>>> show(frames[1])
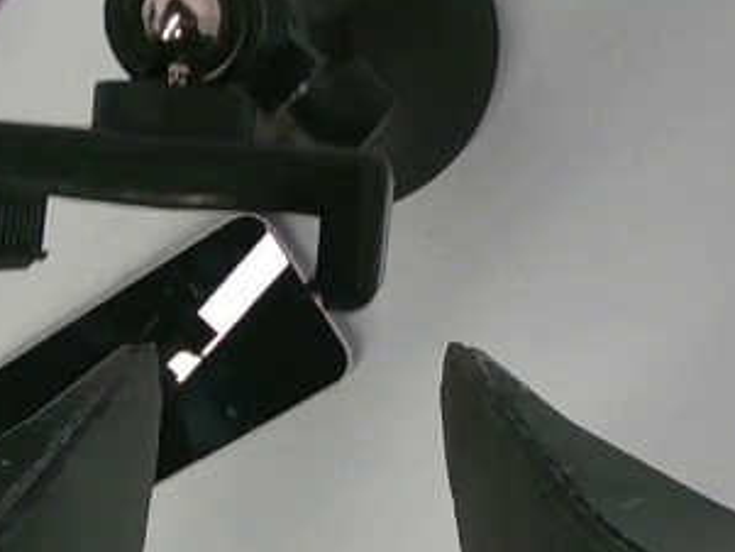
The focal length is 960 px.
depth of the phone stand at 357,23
Around 316 mm.
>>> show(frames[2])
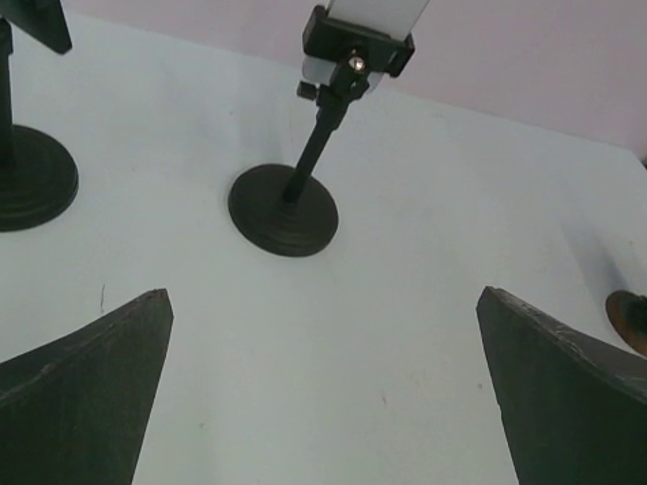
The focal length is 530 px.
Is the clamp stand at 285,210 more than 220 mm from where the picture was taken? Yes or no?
Yes
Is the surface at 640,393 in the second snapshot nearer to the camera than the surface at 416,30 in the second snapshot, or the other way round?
the surface at 640,393 in the second snapshot
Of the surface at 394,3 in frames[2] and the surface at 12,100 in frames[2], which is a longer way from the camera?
The surface at 12,100 in frames[2], it's more distant.
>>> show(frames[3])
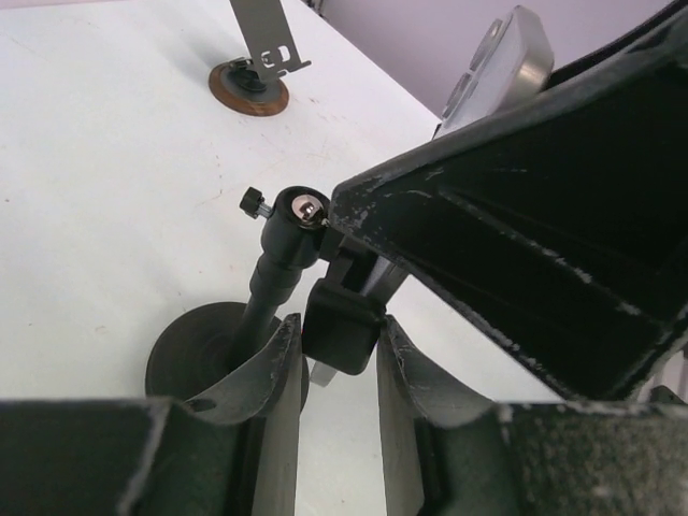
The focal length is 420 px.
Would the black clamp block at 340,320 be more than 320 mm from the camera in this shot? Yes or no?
No
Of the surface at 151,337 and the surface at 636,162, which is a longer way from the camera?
The surface at 151,337 is further.
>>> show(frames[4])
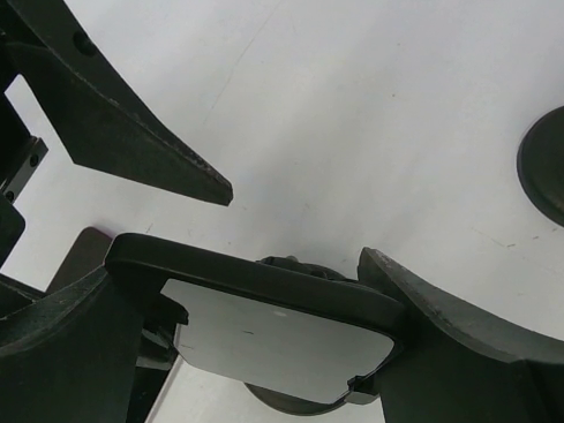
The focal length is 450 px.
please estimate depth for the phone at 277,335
Roughly 119 mm.
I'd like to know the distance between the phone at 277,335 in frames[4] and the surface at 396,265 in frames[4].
Somewhere around 37 mm.
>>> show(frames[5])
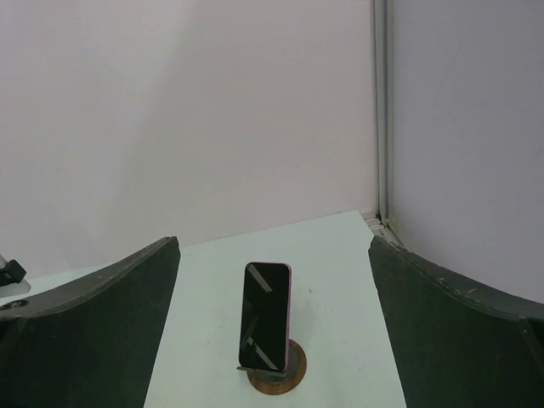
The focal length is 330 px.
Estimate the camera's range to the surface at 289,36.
The camera is 615 mm from the surface at 289,36.
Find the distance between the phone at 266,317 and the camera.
Depth: 459 mm.
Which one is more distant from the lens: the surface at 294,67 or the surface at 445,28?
The surface at 294,67 lies farther out.
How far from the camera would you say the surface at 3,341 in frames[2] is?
Roughly 364 mm.
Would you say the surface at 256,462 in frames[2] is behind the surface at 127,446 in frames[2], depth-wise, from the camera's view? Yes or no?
Yes
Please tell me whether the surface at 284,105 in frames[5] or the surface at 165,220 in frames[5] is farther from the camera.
the surface at 165,220 in frames[5]
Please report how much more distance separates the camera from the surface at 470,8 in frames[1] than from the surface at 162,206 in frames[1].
Roughly 163 mm farther from the camera.
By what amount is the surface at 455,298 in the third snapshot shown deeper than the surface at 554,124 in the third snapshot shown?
About 24 mm.
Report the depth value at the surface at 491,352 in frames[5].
Roughly 66 mm from the viewpoint.
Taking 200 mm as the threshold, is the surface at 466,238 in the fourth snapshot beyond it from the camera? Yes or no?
Yes
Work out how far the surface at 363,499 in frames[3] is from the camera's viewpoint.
Looks like 291 mm.
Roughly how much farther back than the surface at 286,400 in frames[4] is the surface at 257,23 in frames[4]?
By about 124 mm.
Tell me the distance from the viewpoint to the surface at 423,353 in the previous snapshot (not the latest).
Roughly 96 mm.
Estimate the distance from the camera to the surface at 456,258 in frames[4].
Estimated at 360 mm.
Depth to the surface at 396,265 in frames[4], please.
The camera is 125 mm from the surface at 396,265 in frames[4].
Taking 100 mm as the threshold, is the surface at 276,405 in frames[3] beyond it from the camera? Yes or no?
No
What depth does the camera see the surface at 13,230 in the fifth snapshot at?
Approximately 756 mm.
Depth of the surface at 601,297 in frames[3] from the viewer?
Looks like 74 mm.
